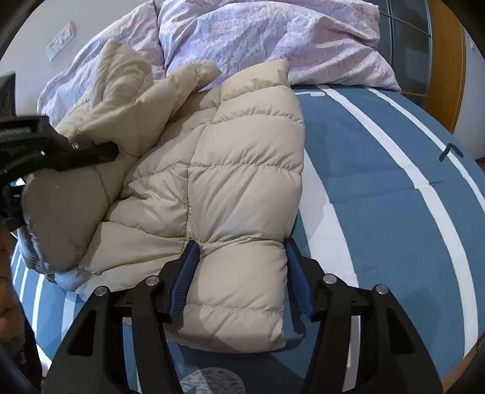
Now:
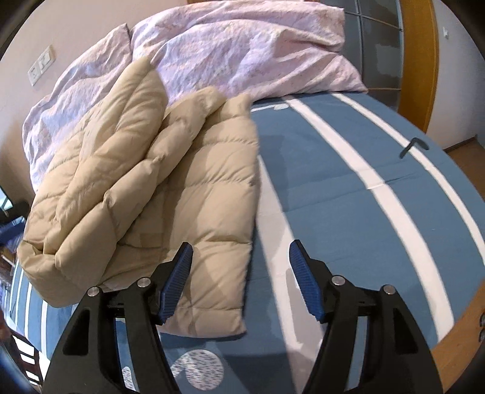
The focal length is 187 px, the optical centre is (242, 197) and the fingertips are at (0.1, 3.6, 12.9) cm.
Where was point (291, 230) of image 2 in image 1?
[339, 225]
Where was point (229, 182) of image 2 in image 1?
[278, 169]
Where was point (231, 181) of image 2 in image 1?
[280, 167]
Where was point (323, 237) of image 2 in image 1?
[374, 236]
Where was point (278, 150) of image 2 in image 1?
[320, 136]
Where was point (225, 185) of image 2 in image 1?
[272, 171]
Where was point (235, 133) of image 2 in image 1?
[279, 105]
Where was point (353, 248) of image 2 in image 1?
[403, 251]
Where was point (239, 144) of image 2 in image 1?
[285, 119]
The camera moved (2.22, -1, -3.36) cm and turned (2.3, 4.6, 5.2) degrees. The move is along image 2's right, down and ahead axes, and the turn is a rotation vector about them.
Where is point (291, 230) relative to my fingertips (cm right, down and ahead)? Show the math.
Same point in image 1: (339, 225)
Lens distortion: too large to triangulate
Depth ≈ 16.9 cm
Right of the camera ≈ 4.6 cm
Down from the camera ≈ 3.1 cm
Offset = (right, down, depth) - fingertips = (4.6, 3.1, 16.9) - (0.1, 3.6, 12.9) = (4.5, -0.5, 4.0) cm
Between the fingers? no
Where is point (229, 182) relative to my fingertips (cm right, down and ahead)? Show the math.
Same point in image 1: (278, 169)
Lens distortion: small
With the camera's turn undone = (278, 169) rotated by (-2.3, -4.6, -5.2) degrees = (260, 174)
Shift in x = 260 - 229 = 31 px
Pixels from centre = 260 - 242 = 18 px
Depth = (focal length × move right - pixels from centre × move ahead) / shift = (187 × 2.22 - 18 × (-3.36)) / 31 = (415.14 - (-60.48)) / 31 = 475.62 / 31 = 15.3 cm
Right of the camera = (x - centre x) × depth / focal length = (229 - 242) × 15.3 / 187 = -1.1 cm
Down from the camera = (y - centre y) × depth / focal length = (182 - 197) × 15.3 / 187 = -1.2 cm
Offset = (right, down, depth) - fingertips = (-1.1, -1.2, 15.3) - (0.1, 3.6, 12.9) = (-1.2, -4.8, 2.4) cm
Between the fingers? no
